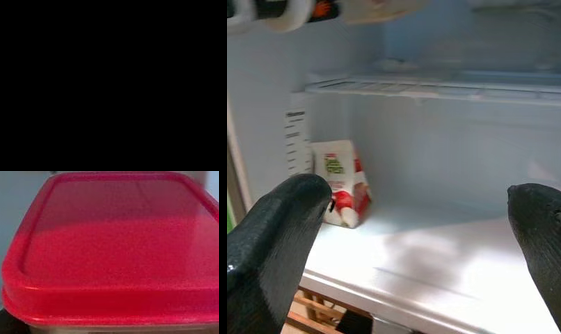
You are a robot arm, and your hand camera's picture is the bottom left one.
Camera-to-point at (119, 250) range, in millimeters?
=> ~71mm
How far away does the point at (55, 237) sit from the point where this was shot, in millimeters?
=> ~76mm
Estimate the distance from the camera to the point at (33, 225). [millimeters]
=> ~81mm
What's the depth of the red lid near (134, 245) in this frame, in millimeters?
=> ~74mm
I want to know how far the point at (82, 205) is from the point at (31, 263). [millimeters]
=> ~35mm
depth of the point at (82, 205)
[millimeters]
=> ~96mm
